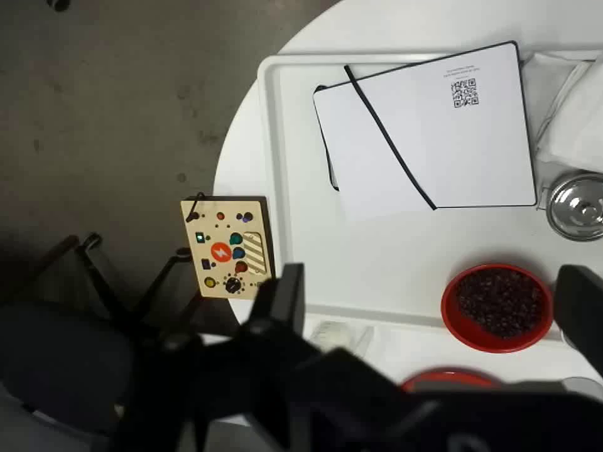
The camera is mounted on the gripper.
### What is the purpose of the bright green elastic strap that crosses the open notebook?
The strap crossing the notebook is black rather than bright green, and it appears to be an elastic band for holding the notebook closed.

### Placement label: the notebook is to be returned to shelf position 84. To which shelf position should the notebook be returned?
The notebook should be returned to shelf position 84.

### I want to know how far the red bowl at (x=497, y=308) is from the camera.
Looks like 72.3 cm.

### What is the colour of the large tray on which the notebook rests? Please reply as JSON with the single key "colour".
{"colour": "white"}

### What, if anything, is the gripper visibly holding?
Nothing that can be seen.

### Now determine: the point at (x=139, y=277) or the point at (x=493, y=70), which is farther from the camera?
The point at (x=139, y=277) is further away.

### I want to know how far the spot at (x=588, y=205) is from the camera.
Close to 62.2 cm.

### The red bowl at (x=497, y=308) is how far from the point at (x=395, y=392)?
roughly 71.1 cm

